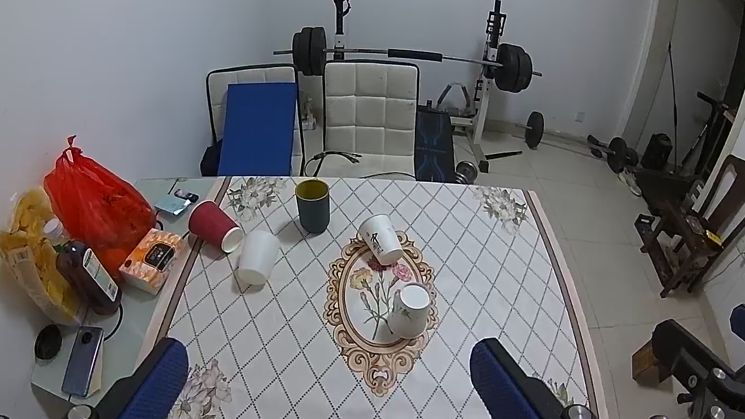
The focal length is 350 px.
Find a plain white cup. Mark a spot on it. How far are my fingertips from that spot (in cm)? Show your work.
Where the fingertips would meet: pixel (327, 325), depth ≈ 13.1 cm
Plain white cup: pixel (257, 257), depth ≈ 65.8 cm
Forward = object depth - fingertip depth = 65.8 - 13.1 = 52.7 cm
Right of the fingertips ≈ -13.5 cm
Down from the fingertips ≈ 0.8 cm
Total distance = √(forward² + right² + down²) = √(52.7² + (-13.5)² + 0.8²) = 54.4 cm
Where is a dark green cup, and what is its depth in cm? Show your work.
Pixel: (312, 205)
Edges: (309, 178), (319, 234)
Size in the image = √((319 - 309)² + (234 - 178)²) = 57 px
True size ≈ 12.5 cm
Distance = focal length × true size / size in the image = 350 × 12.5 / 57 = 76.8 cm
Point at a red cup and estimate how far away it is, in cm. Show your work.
Pixel: (213, 226)
Edges: (204, 242), (227, 215)
Size in the image = √((227 - 204)² + (242 - 215)²) = 35 px
True size ≈ 7.7 cm
Distance = focal length × true size / size in the image = 350 × 7.7 / 35 = 77.0 cm
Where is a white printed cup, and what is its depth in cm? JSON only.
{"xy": [410, 310], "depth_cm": 53.7}
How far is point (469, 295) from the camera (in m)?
0.639
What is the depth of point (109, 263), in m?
0.638
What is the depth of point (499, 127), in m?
2.473
